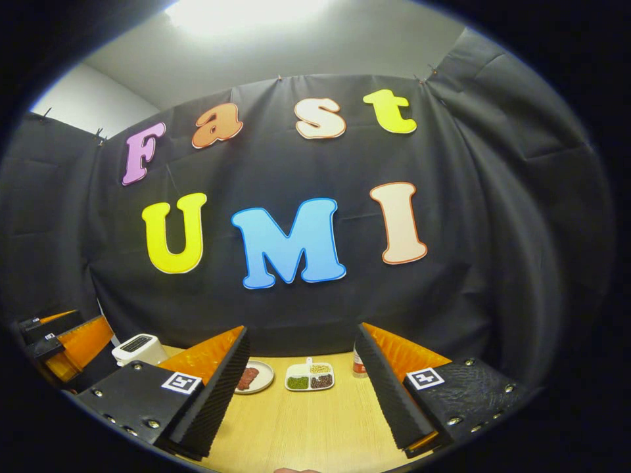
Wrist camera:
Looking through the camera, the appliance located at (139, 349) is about 41.5cm away.
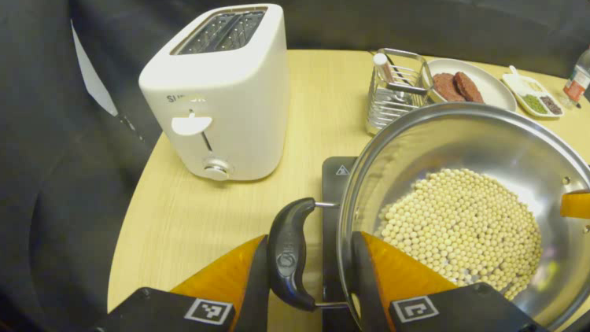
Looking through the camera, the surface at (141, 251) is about 27.1cm away.
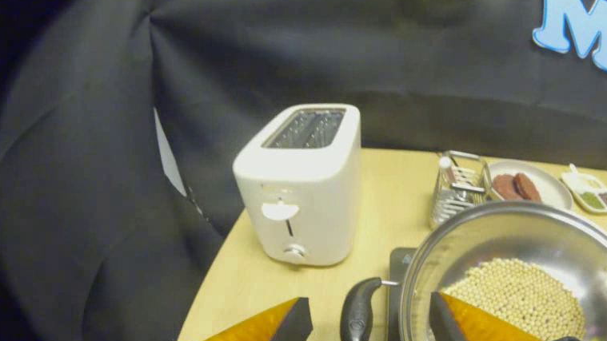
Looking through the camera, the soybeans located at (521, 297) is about 15.5cm away.
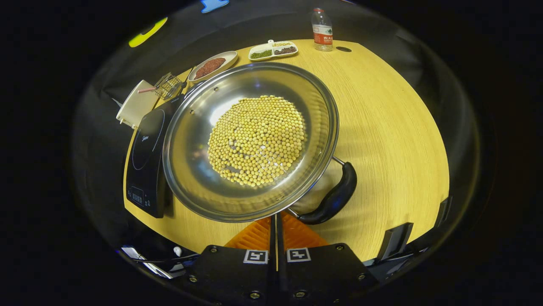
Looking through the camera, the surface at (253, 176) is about 18.6cm away.
